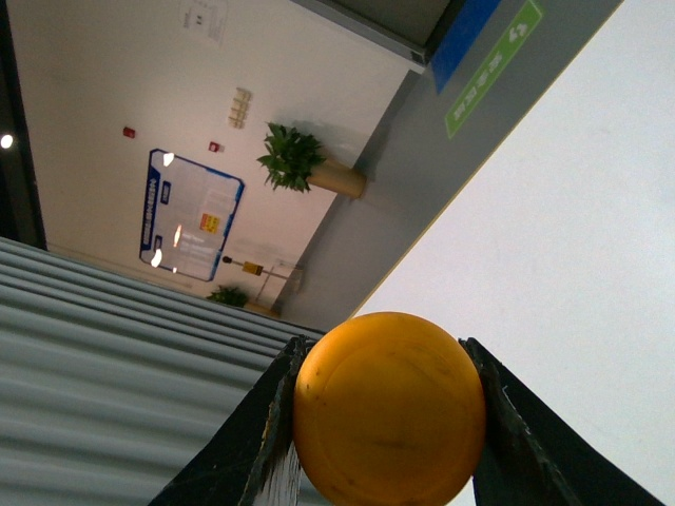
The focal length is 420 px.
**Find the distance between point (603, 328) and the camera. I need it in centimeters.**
33.2

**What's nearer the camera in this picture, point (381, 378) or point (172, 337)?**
point (381, 378)

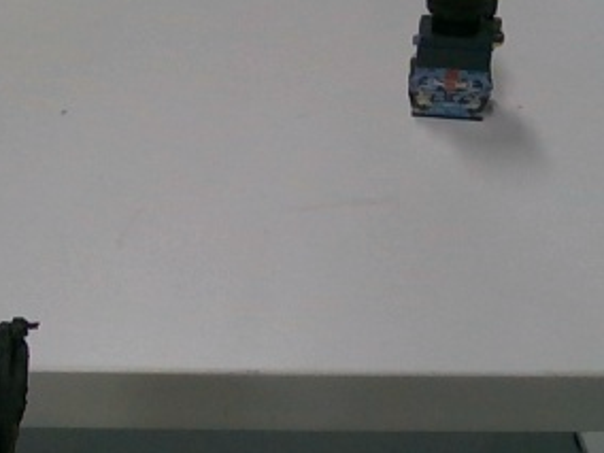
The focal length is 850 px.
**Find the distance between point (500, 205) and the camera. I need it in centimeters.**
33.2

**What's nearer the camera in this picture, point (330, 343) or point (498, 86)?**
point (330, 343)

